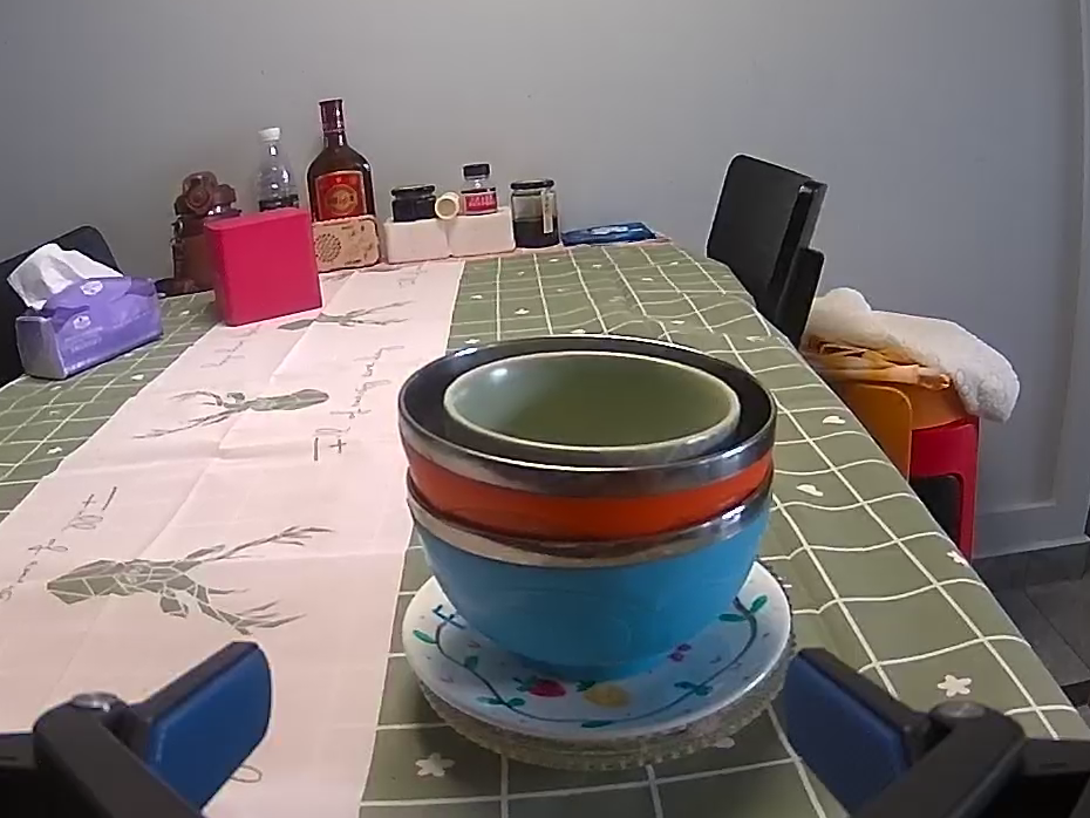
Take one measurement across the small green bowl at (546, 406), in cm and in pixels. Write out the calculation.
Actual size ≈ 9.7 cm
Opposite edges: (444, 407), (740, 407)
Apparent size = 740 − 444 = 296 px
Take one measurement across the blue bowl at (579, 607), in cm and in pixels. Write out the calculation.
Actual size ≈ 10.0 cm
Opposite edges: (439, 584), (743, 581)
Apparent size = √((743 − 439)² + (584 − 581)²) = 304 px
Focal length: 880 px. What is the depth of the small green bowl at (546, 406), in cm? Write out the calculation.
Depth = focal length × actual size / apparent size = 880 × 9.7 / 296 = 28.8 cm
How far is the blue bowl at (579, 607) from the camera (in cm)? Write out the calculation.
Depth = focal length × actual size / apparent size = 880 × 10.0 / 304 = 28.9 cm
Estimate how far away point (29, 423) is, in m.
0.730
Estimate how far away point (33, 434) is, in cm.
69.4
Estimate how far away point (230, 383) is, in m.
0.775
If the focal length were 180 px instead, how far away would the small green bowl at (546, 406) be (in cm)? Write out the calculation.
Depth = focal length × actual size / apparent size = 180 × 9.7 / 296 = 5.9 cm
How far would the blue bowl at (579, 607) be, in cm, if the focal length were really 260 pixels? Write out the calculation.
Depth = focal length × actual size / apparent size = 260 × 10.0 / 304 = 8.6 cm
